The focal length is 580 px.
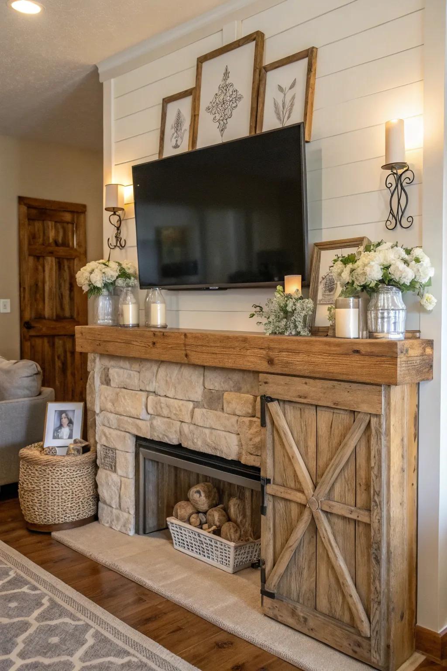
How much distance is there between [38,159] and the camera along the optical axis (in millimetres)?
5086

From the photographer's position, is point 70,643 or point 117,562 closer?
point 70,643

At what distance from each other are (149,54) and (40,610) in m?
2.79

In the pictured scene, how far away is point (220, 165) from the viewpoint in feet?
8.70

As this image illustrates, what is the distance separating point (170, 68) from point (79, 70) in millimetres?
742

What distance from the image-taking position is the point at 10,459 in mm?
3771

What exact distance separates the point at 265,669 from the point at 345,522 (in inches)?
21.7

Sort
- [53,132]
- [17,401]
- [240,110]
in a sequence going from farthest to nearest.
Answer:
1. [53,132]
2. [17,401]
3. [240,110]

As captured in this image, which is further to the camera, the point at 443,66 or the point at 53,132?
the point at 53,132

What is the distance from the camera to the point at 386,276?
6.43 ft

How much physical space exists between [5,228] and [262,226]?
3161 millimetres

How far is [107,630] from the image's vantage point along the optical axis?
217 centimetres

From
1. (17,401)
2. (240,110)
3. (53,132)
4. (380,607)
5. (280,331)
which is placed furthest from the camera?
(53,132)

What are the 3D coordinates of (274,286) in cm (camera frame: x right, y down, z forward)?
(23, -22, 256)

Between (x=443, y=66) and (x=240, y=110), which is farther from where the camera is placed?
(x=240, y=110)

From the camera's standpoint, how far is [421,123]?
208 centimetres

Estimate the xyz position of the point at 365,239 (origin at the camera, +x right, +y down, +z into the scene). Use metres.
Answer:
(0.55, -0.37, 2.24)

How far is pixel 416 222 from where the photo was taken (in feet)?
6.89

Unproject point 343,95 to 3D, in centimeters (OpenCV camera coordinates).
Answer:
(48, -96, 234)

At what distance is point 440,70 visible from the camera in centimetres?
200

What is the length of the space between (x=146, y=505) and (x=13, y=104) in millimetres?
2927

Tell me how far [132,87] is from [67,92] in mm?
759

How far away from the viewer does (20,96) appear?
3.95 m
